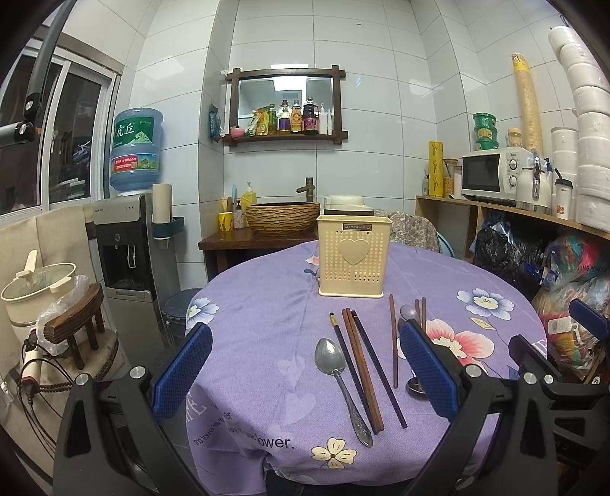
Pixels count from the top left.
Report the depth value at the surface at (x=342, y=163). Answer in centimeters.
Looks like 139.4 cm.
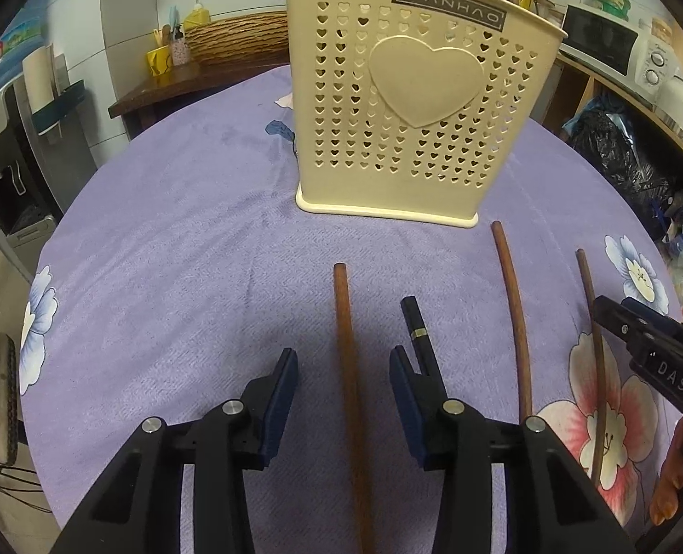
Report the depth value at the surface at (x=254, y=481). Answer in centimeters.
Looks like 9.2 cm.
